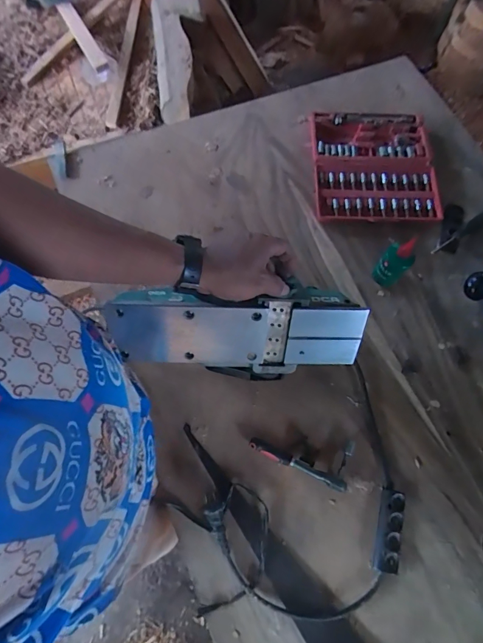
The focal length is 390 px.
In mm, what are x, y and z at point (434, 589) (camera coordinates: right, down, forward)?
(265, 369, 533)

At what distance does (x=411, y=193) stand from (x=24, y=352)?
722 millimetres

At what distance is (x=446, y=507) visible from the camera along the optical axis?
1.849 ft

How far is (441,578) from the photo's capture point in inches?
21.12

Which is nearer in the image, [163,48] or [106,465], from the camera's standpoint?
[106,465]

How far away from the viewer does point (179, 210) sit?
0.75 meters

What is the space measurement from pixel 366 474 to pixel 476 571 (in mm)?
190

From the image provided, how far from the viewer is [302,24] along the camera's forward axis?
2.12 meters

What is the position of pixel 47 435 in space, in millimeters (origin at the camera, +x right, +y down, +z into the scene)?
(-130, 77, 260)

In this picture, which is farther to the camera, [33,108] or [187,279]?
[33,108]

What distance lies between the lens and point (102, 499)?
0.986ft

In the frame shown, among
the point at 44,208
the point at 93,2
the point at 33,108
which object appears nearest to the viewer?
the point at 44,208

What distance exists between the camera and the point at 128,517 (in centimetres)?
41.8

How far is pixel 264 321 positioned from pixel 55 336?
0.915 ft

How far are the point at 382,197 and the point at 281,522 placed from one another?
59.5cm

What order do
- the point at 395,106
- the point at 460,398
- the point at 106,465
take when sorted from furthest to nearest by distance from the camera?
the point at 395,106 > the point at 460,398 > the point at 106,465

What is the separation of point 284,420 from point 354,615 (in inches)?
10.42

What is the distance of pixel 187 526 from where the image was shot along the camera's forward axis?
21.54 inches

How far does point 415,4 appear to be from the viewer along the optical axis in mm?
2187

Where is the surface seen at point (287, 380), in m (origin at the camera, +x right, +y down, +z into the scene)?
(0.073, 0.094, 0.614)

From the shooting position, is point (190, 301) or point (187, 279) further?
point (190, 301)

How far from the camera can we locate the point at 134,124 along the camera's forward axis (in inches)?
47.31

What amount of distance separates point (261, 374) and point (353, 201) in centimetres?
38.8
